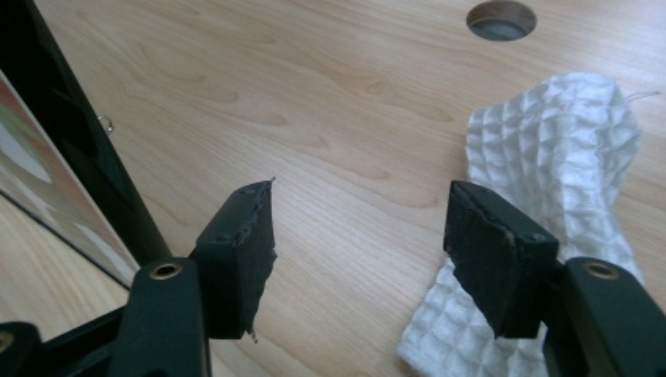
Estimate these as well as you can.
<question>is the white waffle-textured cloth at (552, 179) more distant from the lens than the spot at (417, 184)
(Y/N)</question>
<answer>N</answer>
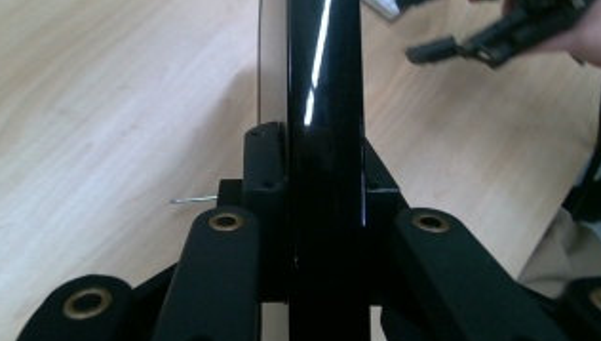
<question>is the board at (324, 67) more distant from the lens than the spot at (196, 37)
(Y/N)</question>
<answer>N</answer>
